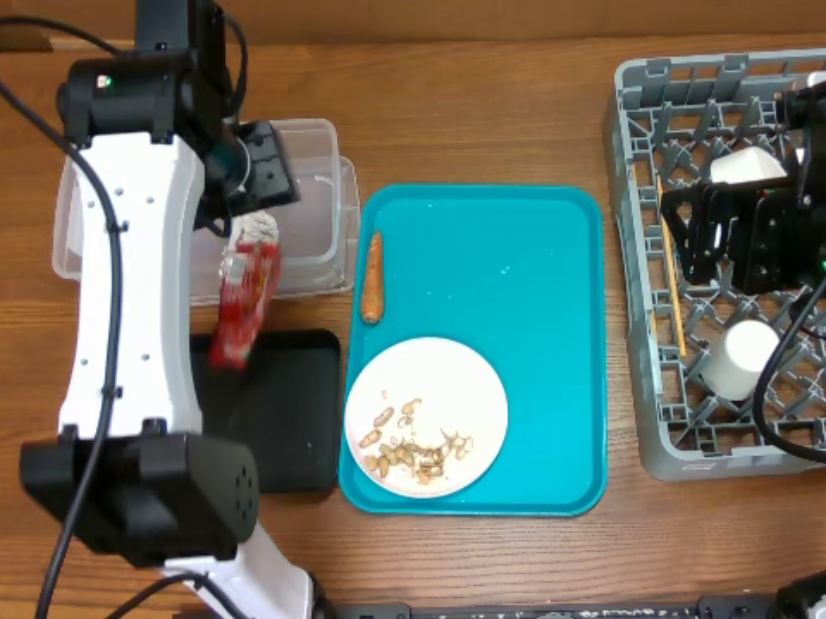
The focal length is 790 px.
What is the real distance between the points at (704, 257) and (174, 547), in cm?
37.6
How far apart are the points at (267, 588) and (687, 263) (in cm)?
39.8
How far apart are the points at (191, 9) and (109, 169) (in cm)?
15.8
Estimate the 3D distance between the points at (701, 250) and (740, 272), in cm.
2.8
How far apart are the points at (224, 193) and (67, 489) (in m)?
0.28
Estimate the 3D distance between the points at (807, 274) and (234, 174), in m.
0.42
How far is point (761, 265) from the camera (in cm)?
49.1
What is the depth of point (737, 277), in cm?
49.7
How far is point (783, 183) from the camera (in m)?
0.49
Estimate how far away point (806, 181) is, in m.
0.56
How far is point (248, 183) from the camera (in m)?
0.65
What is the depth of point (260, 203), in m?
0.66
